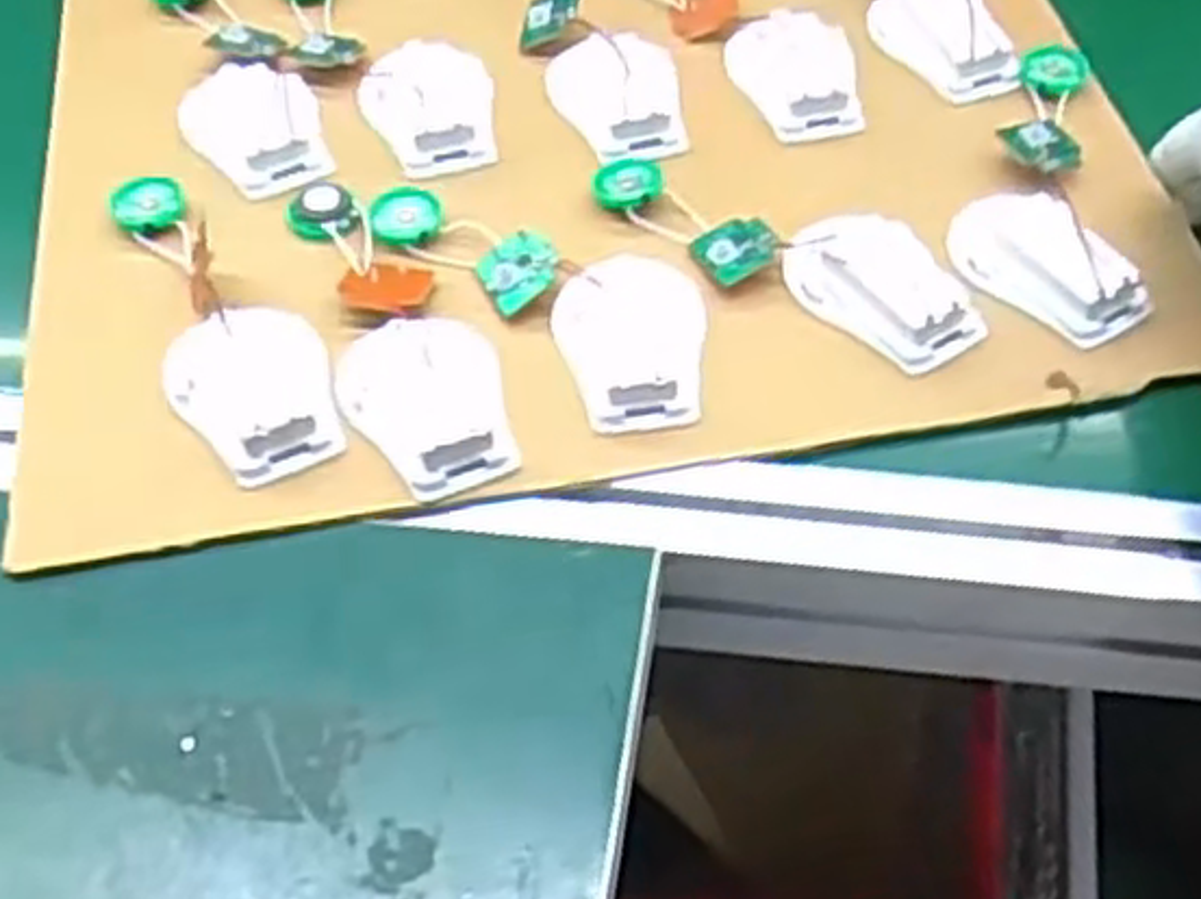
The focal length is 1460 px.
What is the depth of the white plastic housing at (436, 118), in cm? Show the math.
Edges: (356, 102), (494, 102)
Real size ~ 5.6 cm
Apparent size = 494 - 356 = 138 px
Distance from the camera = focal length * real size / apparent size = 1460 * 5.6 / 138 = 59.2 cm
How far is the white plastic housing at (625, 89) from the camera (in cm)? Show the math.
Edges: (547, 97), (681, 97)
Real size ~ 5.5 cm
Apparent size = 681 - 547 = 134 px
Distance from the camera = focal length * real size / apparent size = 1460 * 5.5 / 134 = 59.9 cm
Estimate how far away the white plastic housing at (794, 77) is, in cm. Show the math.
Edges: (724, 67), (857, 67)
Real size ~ 5.6 cm
Apparent size = 857 - 724 = 133 px
Distance from the camera = focal length * real size / apparent size = 1460 * 5.6 / 133 = 61.5 cm
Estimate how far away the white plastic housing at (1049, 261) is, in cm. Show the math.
Edges: (969, 202), (1119, 336)
Real size ~ 7.5 cm
Apparent size = sqrt((1119 - 969)**2 + (336 - 202)**2) = 201 px
Distance from the camera = focal length * real size / apparent size = 1460 * 7.5 / 201 = 54.5 cm
